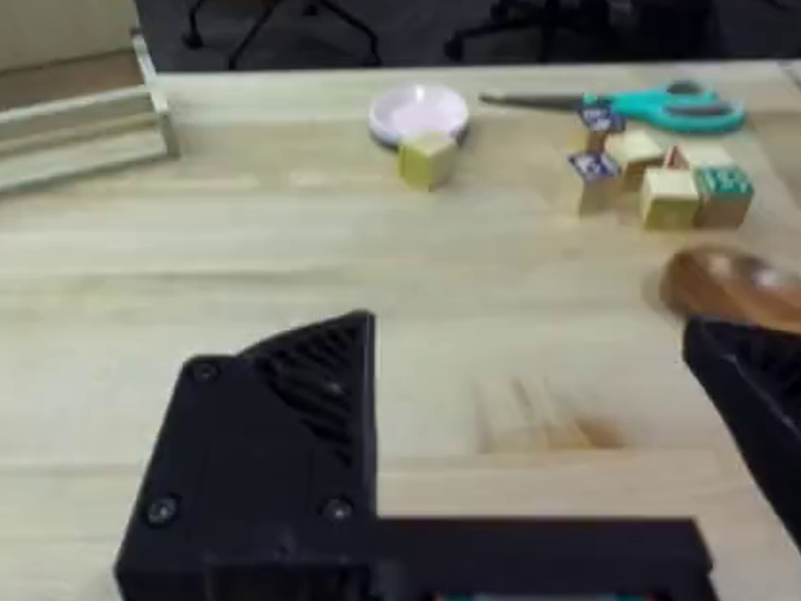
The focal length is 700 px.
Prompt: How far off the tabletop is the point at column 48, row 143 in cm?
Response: Its height is 1.8 cm.

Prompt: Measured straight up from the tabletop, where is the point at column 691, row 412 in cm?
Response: It's 0.0 cm up.

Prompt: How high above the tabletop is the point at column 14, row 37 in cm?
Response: Its height is 7.0 cm.

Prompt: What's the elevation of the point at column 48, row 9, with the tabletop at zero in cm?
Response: Its height is 8.8 cm.

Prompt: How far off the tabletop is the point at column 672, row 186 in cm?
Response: Its height is 3.0 cm.

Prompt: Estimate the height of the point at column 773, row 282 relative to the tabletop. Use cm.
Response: It's 2.1 cm up.

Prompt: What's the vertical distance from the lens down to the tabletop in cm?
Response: It's 30.3 cm up.

